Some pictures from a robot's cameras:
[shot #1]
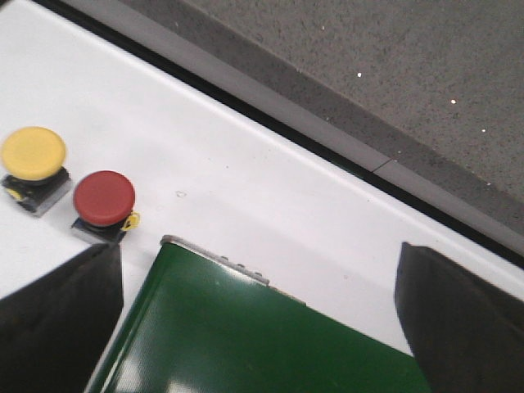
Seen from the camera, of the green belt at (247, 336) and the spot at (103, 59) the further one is the spot at (103, 59).
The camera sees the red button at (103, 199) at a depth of 10.4 in.
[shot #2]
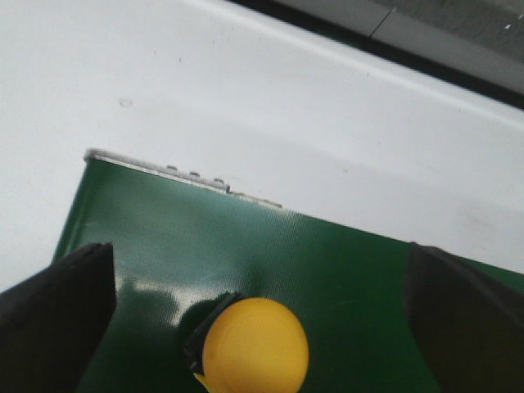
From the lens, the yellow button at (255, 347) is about 5.7 in away.
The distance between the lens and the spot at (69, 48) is 11.7 in.
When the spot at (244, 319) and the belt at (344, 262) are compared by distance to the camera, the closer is the spot at (244, 319).
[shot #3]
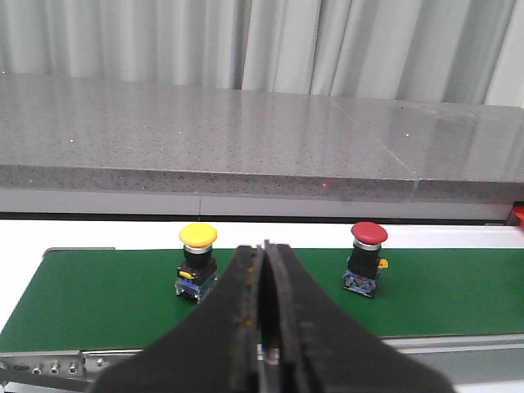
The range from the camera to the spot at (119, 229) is 25.3 in.
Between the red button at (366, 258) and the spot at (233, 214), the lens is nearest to the red button at (366, 258).
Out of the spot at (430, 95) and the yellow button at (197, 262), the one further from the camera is the spot at (430, 95).
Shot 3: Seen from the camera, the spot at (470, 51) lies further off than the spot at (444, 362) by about 31.8 in.
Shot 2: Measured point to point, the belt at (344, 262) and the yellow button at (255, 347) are 4.1 in apart.
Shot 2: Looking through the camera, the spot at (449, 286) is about 3.3 in away.
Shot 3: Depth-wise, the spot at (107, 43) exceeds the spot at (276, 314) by 41.6 in.
